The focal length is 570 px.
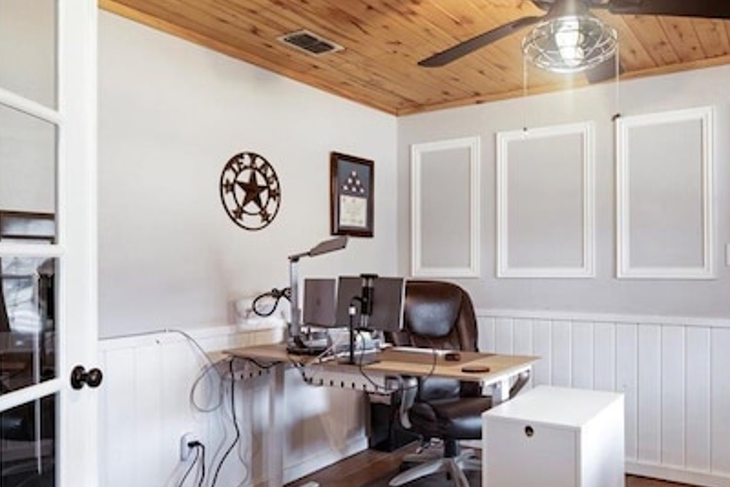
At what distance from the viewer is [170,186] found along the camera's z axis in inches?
114

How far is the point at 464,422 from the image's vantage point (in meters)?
2.80

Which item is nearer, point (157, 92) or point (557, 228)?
point (157, 92)

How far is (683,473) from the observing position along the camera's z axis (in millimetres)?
3038

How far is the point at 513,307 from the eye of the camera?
12.5ft

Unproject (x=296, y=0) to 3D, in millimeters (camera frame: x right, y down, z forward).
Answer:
(-285, -1055, 2613)

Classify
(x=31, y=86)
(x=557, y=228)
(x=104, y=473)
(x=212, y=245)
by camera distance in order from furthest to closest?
(x=557, y=228) > (x=212, y=245) > (x=104, y=473) > (x=31, y=86)

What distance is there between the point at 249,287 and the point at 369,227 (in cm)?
115

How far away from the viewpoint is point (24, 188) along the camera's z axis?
1.53 m

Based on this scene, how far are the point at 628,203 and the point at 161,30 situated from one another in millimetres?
2687

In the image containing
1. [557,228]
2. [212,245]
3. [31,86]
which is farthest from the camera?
[557,228]

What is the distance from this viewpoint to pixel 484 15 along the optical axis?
2.64 meters

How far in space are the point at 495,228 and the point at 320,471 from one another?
1941 millimetres

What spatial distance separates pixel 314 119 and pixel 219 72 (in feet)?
2.37

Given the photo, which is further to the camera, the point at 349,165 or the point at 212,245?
the point at 349,165

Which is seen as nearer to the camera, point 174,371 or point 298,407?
point 174,371

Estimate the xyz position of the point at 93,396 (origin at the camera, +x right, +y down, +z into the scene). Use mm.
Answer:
(-743, 429, 1681)

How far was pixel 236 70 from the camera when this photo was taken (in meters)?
3.24

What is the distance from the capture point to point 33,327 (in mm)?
1550

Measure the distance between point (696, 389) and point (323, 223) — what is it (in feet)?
7.99

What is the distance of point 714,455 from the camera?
2.95m

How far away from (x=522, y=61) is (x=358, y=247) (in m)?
1.63

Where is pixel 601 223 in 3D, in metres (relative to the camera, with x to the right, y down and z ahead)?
(1.48, -0.13, 3.45)
